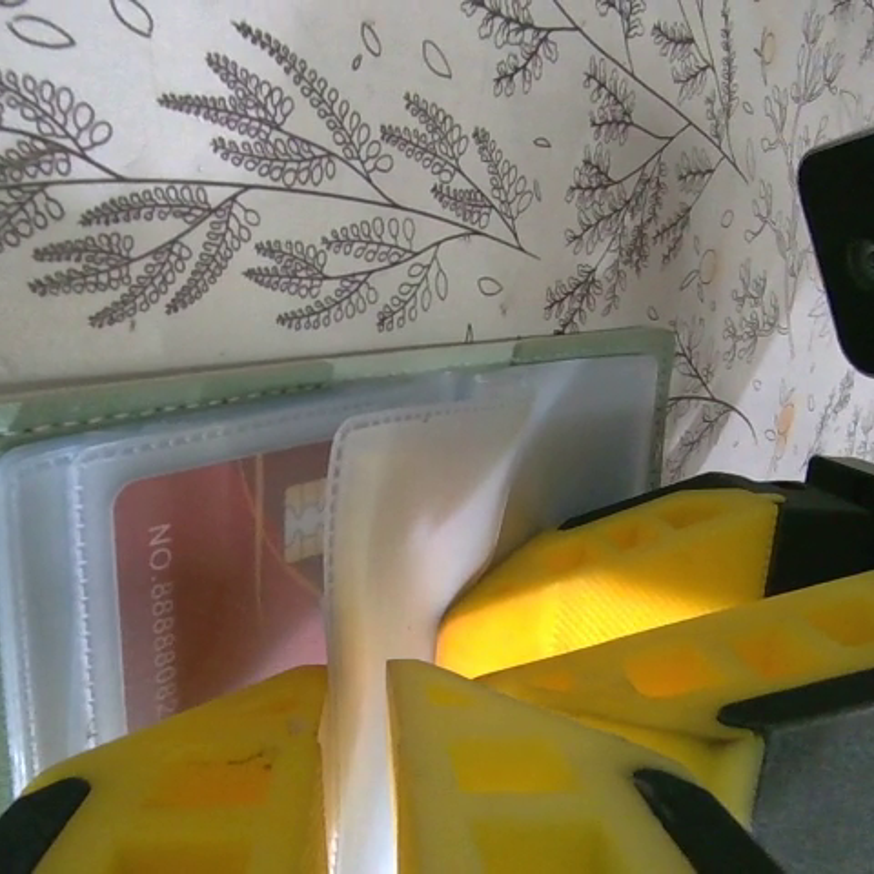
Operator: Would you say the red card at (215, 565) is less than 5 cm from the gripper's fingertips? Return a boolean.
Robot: True
